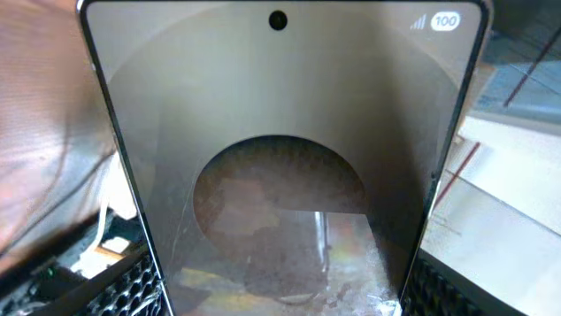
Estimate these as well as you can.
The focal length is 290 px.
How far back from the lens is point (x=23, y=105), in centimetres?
30.7 centimetres
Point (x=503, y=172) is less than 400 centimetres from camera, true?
yes
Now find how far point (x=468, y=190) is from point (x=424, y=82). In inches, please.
104.2 inches
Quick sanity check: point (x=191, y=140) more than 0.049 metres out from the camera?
yes
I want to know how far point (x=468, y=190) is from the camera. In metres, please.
2.247 metres
